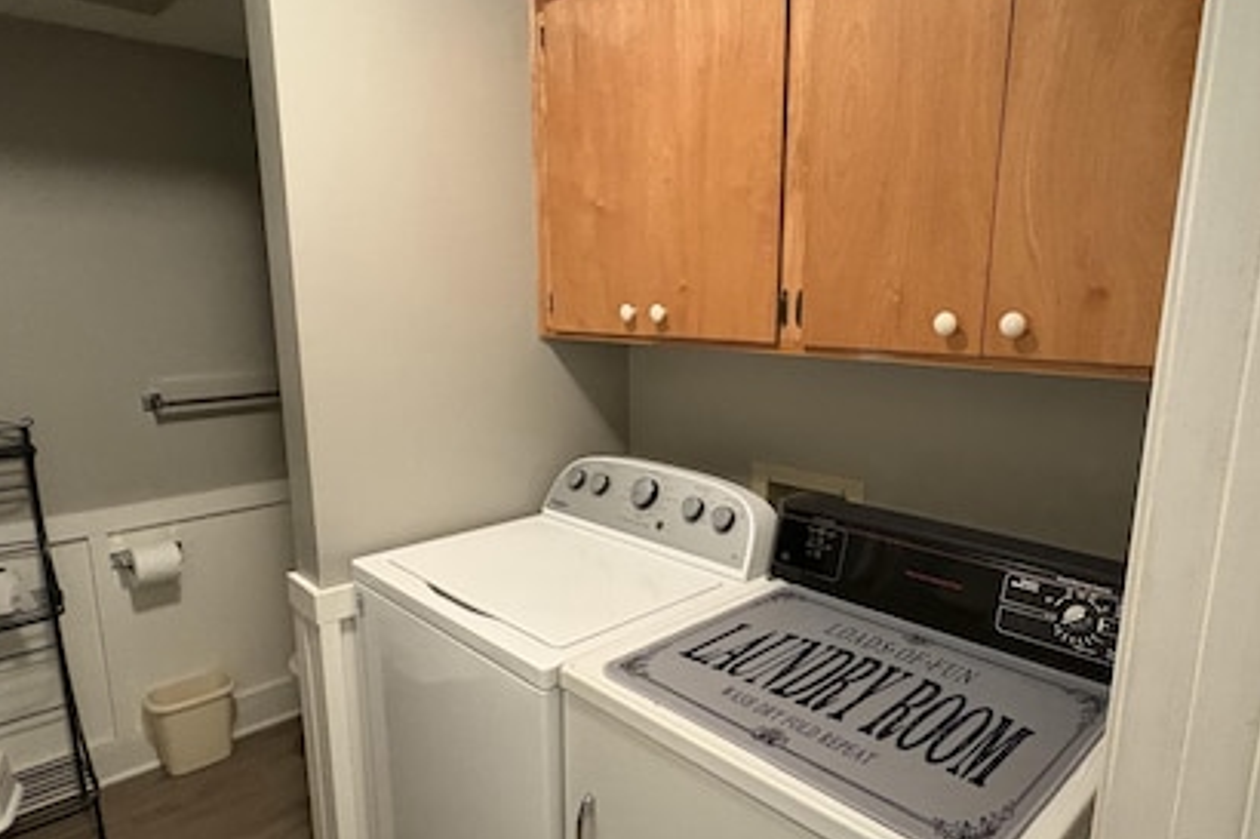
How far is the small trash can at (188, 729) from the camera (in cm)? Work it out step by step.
Edges: (188, 675), (188, 775)
Real size ≈ 30.8 cm
Size in the image = 775 - 675 = 100 px
Focal length ≈ 780 px
Depth = focal length * real size / size in the image = 780 * 30.8 / 100 = 240.2 cm
